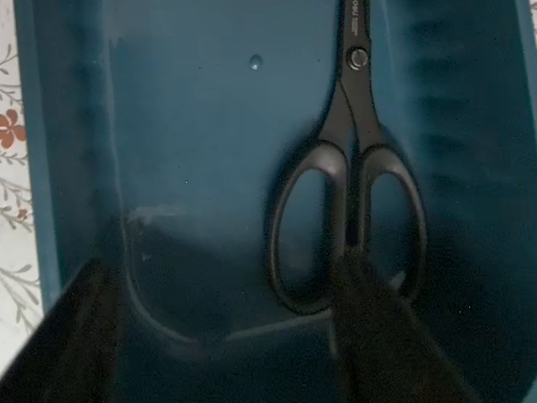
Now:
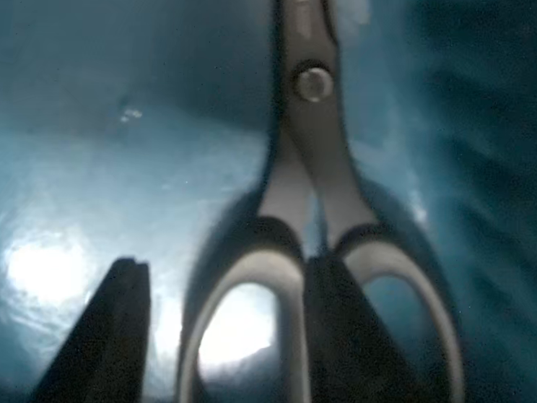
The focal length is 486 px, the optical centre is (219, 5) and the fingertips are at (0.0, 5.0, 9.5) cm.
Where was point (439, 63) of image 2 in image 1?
[419, 57]
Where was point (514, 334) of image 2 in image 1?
[453, 197]
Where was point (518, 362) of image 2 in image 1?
[455, 214]
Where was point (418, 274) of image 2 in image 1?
[405, 171]
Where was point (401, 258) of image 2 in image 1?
[397, 161]
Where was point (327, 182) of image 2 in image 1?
[360, 118]
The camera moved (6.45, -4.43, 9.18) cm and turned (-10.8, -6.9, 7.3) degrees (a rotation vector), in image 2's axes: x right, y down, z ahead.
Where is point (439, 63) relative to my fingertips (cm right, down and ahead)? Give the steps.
Same point in image 1: (419, 57)
Lens distortion: small
Corrected for the turn = (419, 57) rotated by (10.8, 6.9, -7.3) degrees = (491, -66)
Parallax in y = -66 - 63 = -129 px
Pixels from centre = -66 - 5 = -71 px
Depth = (focal length * move down - pixels from centre * move ahead) / parallax = (486 * (-4.43) - (-71) * 9.18) / (-129) = (-2152.98 - (-651.78)) / (-129) = -1501.2 / (-129) = 11.6 cm
Right of the camera = (x - centre x) * depth / focal length = (439 - 219) * 11.6 / 486 = 5.3 cm
Down from the camera = (y - centre y) * depth / focal length = (63 - 5) * 11.6 / 486 = 1.4 cm
Offset = (right, down, depth) - fingertips = (5.3, 1.4, 11.6) - (0.0, 5.0, 9.5) = (5.3, -3.6, 2.1) cm
If I closed now, would that point be between the fingertips? no
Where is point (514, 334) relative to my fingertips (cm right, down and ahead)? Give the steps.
Same point in image 1: (453, 197)
Lens distortion: small
Corrected for the turn = (453, 197) rotated by (10.8, 6.9, -7.3) degrees = (533, 72)
Parallax in y = 72 - 334 = -262 px
Pixels from centre = 72 - 5 = 67 px
Depth = (focal length * move down - pixels from centre * move ahead) / parallax = (486 * (-4.43) - 67 * 9.18) / (-262) = (-2152.98 - 615.06) / (-262) = -2768.04 / (-262) = 10.6 cm
Right of the camera: about 6.5 cm
Down from the camera: about 6.8 cm
Offset = (right, down, depth) - fingertips = (6.5, 6.8, 10.6) - (0.0, 5.0, 9.5) = (6.5, 1.8, 1.1) cm
If I closed now, would that point be between the fingertips? no
